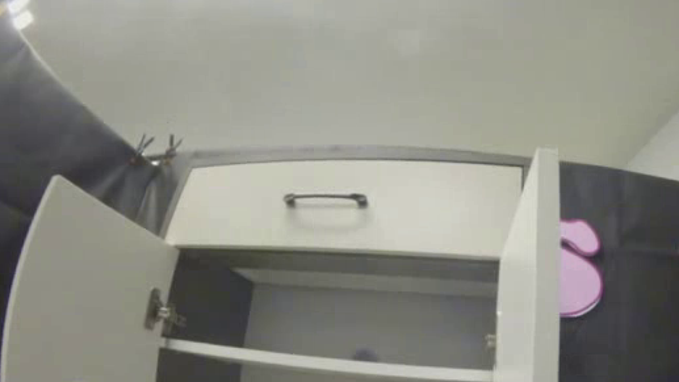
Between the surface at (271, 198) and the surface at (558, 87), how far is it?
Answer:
7 ft
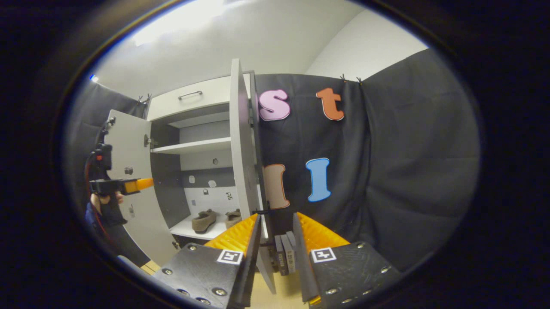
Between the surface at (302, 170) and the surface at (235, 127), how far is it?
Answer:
2 ft
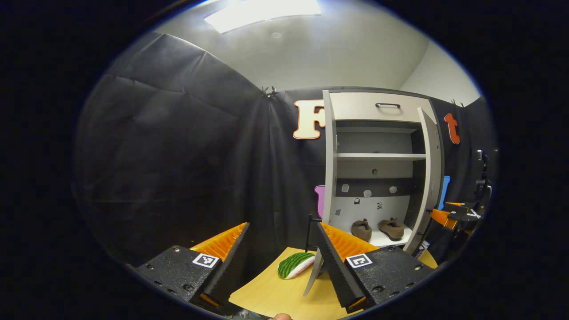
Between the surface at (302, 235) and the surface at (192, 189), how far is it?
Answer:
3 ft
